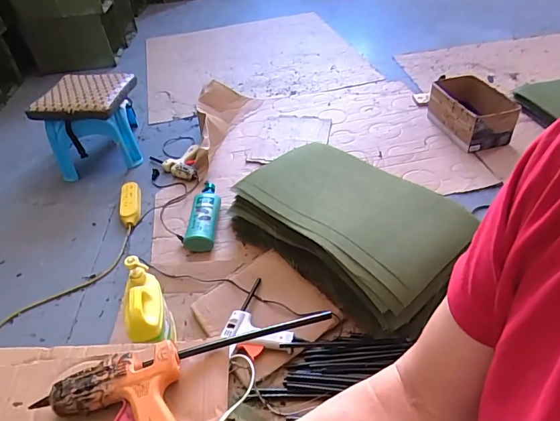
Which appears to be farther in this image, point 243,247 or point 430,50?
point 430,50

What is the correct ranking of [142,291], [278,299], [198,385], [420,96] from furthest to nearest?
[420,96] → [278,299] → [142,291] → [198,385]

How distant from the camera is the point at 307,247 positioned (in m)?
0.971

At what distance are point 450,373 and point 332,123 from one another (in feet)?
4.408

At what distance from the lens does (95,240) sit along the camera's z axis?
4.029 feet

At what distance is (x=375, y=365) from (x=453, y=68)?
1.541m

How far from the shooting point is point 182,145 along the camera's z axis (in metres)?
1.595

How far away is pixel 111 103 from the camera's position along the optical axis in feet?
4.412

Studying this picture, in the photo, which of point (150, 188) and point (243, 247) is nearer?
point (243, 247)

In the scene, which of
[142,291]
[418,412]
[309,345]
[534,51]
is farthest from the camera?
[534,51]

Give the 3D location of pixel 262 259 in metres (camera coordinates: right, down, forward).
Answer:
(-0.047, 0.129, 1.094)

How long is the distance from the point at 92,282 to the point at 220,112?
0.821 metres

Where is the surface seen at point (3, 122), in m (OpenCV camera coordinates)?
(-1.203, -0.383, 1.795)

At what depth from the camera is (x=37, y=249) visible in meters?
1.238

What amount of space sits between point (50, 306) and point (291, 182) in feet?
2.314

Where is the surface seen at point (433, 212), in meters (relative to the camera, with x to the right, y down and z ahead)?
(0.373, 0.006, 1.003)

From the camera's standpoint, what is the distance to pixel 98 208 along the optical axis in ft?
4.453

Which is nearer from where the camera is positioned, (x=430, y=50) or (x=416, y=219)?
(x=416, y=219)

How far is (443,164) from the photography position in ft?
4.531

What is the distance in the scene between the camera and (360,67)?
77.89 inches

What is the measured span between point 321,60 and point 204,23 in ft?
3.032

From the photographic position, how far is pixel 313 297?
100.8 centimetres

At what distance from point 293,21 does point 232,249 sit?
1.903 meters
